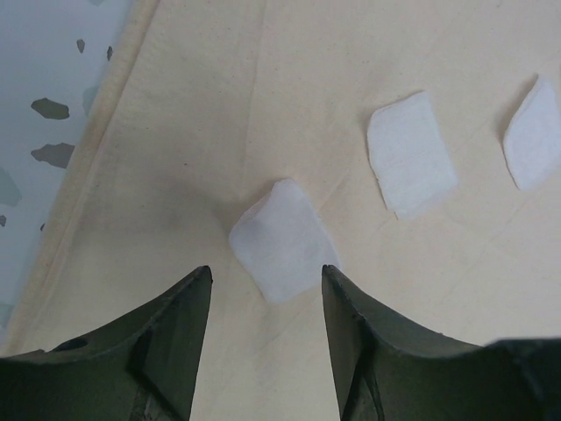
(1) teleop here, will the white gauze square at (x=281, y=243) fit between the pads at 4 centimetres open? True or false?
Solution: false
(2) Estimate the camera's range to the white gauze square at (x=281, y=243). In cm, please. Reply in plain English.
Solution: Relative to the camera, the white gauze square at (x=281, y=243) sits at a depth of 19.3 centimetres.
